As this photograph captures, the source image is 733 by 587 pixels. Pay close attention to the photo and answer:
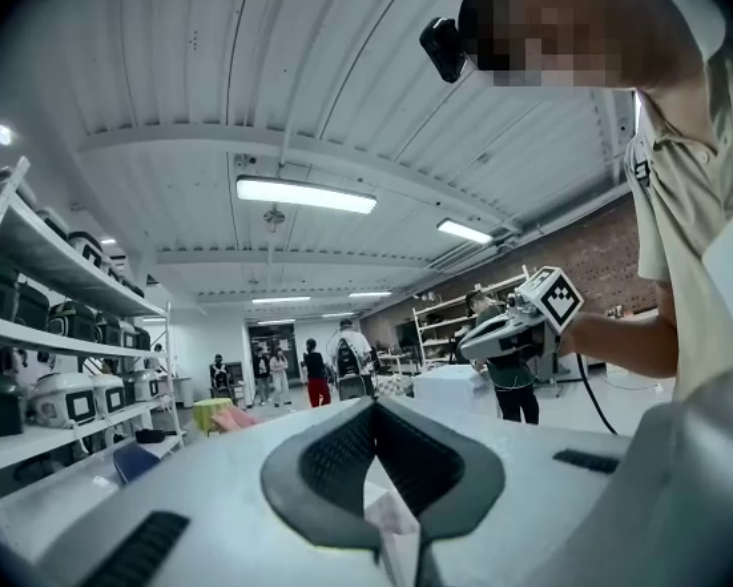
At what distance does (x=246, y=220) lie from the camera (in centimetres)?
217.1

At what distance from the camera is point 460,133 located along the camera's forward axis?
145.4cm

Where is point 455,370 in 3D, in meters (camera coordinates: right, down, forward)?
(1.056, 0.914, 2.169)

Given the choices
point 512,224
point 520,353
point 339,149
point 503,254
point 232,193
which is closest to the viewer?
point 520,353

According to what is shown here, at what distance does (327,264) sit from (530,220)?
378.8cm

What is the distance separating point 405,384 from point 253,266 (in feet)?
11.243

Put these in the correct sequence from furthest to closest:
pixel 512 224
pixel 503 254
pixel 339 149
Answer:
pixel 503 254 > pixel 512 224 > pixel 339 149

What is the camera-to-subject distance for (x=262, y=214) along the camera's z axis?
2155 mm

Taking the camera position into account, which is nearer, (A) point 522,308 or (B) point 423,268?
(A) point 522,308

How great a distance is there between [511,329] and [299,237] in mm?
2963

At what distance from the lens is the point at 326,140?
1426 mm

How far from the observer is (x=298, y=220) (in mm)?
2423

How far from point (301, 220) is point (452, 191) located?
6.205 feet

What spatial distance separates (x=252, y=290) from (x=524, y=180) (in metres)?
5.517

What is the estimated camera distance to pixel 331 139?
1431 mm

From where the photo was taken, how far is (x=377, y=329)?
228.78 inches

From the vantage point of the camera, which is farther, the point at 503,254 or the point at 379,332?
the point at 379,332

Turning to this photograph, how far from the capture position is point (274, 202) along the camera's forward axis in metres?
1.678

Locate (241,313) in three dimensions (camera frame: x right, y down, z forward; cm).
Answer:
(-341.3, 53.0, 497.7)

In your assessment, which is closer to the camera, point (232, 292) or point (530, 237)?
point (530, 237)

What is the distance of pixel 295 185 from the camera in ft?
4.642

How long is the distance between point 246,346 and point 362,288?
3.534 m

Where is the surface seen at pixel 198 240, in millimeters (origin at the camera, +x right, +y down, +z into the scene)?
(-2277, -736, 2244)
